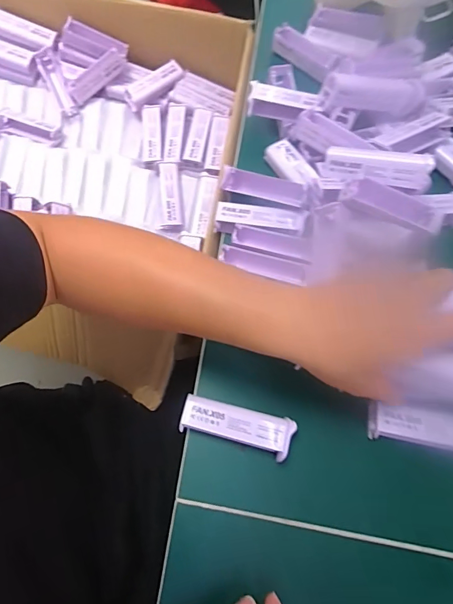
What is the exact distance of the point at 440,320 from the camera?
334mm

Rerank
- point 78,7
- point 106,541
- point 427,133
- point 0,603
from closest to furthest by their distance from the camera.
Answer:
point 0,603
point 106,541
point 427,133
point 78,7

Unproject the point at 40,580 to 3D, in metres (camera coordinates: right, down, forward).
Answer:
(-0.193, 0.288, 0.414)

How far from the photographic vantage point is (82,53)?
24.98 inches

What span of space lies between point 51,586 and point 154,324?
0.306 metres

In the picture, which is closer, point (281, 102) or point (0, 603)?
point (0, 603)

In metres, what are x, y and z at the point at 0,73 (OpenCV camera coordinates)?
(-0.383, -0.386, 0.654)

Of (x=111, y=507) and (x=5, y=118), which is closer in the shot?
(x=111, y=507)

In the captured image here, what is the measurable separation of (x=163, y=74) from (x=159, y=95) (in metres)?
0.031

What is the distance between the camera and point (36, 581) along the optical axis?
41.2 cm

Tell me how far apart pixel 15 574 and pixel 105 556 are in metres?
0.094

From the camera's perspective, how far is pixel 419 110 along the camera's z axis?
0.508 meters

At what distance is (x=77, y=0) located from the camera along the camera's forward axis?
597 mm

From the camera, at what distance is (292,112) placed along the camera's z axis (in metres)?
0.491

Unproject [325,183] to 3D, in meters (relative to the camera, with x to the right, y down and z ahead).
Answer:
(0.104, -0.128, 0.449)

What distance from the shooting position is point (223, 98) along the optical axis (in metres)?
0.677

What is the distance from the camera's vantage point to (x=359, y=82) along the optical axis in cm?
47.8

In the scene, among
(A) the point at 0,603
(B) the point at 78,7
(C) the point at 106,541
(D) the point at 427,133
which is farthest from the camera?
(B) the point at 78,7

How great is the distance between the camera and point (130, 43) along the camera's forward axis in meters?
0.636

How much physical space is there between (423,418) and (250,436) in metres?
0.157

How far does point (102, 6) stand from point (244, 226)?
0.446 metres

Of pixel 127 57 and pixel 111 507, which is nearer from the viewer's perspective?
pixel 111 507

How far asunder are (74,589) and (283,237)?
0.423 metres
